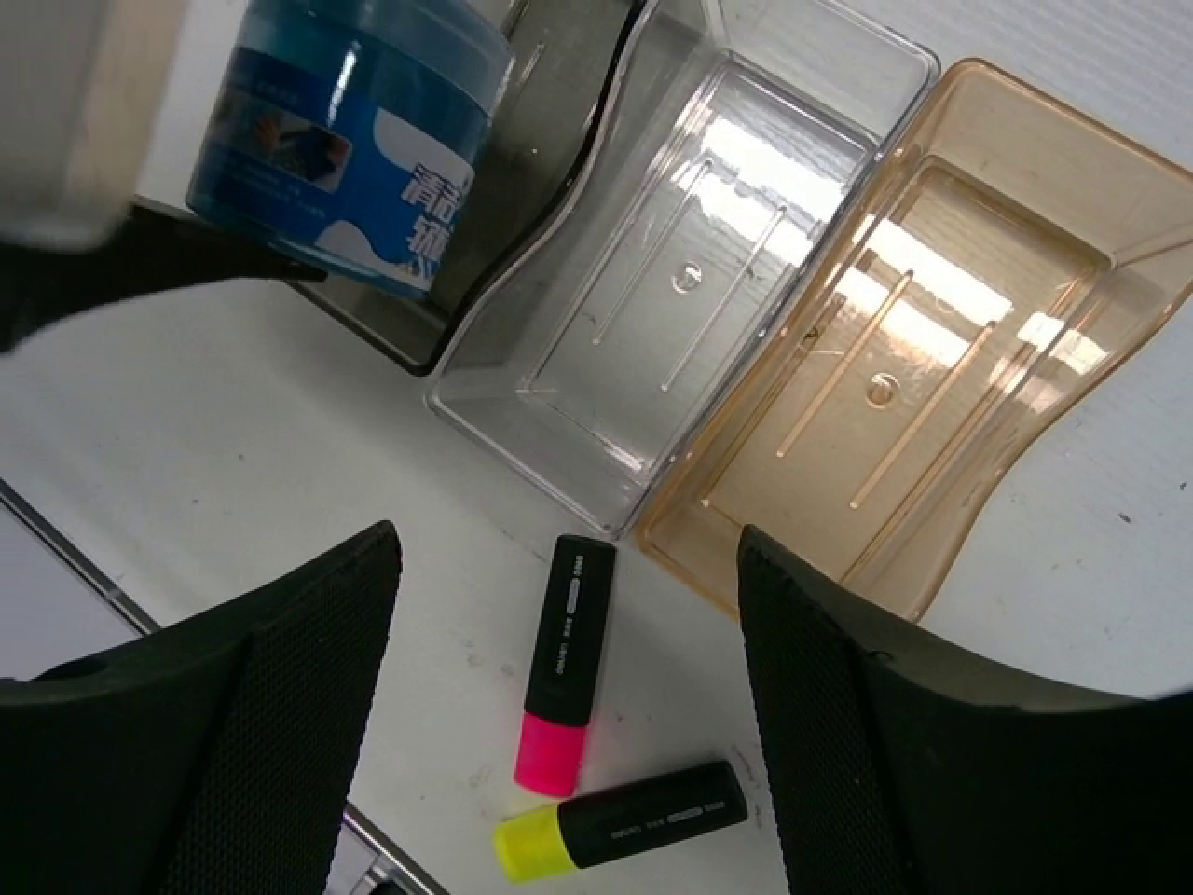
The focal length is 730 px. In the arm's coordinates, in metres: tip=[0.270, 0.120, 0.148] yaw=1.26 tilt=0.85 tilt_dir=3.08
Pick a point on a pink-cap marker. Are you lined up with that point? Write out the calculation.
Pink-cap marker: pixel (562, 690)
Spot straight below the gripper: (642, 495)
Gap right in the image ≈ -0.043 m
Gap up in the image ≈ -0.086 m
Image right, in the arm's axes = (cos(yaw), sin(yaw)) = (cos(1.26), sin(1.26)) = (0.306, 0.952)
Image up, in the arm's axes = (-sin(yaw), cos(yaw)) = (-0.952, 0.306)
Move = gap right × image right + gap up × image up = -0.043 × (0.306, 0.952) + (-0.086) × (-0.952, 0.306) = (0.069, -0.067) m
Goal = tip + move = (0.270, 0.120) + (0.069, -0.067) = (0.339, 0.053) m
Distance to move = √(0.069² + (-0.067)²) = 0.096 m
Lined up (within 0.02 m)? 0.096 ≥ 0.02, so no
